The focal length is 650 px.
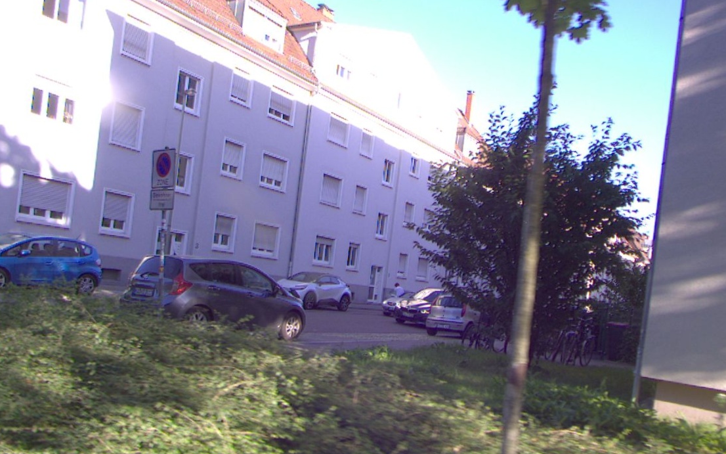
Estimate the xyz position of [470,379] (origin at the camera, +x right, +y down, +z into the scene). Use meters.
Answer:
(1.68, 2.28, 9.85)

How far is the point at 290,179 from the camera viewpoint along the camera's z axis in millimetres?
31777

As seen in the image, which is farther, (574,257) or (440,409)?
(574,257)

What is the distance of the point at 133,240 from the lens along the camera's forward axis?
2466 cm

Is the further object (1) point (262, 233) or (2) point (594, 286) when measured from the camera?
(1) point (262, 233)

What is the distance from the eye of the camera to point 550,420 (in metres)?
6.92

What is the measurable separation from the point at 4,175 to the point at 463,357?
52.0 ft

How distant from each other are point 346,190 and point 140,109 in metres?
13.0

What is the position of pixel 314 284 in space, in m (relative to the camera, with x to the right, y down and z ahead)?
(-2.02, 2.35, 27.10)

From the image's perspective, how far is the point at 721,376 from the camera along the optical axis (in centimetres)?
815

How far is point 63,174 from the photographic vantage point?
2232 centimetres

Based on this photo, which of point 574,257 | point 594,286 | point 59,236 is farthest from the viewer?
point 59,236

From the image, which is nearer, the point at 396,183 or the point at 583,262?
the point at 583,262

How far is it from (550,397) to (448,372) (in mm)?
2556

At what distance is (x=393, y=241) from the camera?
3951 centimetres

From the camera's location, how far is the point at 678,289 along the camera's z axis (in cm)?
858

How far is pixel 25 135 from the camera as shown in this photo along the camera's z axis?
69.8 feet

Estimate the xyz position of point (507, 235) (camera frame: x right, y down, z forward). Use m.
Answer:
(2.61, 0.16, 11.64)

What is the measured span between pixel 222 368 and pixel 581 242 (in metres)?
8.57

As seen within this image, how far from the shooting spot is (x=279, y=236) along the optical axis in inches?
1234

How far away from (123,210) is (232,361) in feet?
69.9

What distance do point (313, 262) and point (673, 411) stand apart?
25.6m

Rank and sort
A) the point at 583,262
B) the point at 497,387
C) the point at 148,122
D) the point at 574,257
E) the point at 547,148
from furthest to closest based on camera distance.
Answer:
the point at 148,122
the point at 583,262
the point at 574,257
the point at 497,387
the point at 547,148
